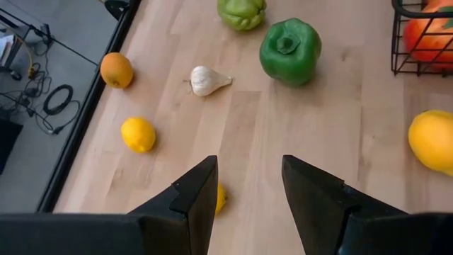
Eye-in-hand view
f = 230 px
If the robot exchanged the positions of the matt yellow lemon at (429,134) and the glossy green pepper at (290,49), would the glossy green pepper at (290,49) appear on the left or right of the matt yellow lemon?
right
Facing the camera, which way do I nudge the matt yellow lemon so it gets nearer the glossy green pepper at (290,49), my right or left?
right
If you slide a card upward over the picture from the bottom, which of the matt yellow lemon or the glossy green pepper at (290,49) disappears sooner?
the matt yellow lemon
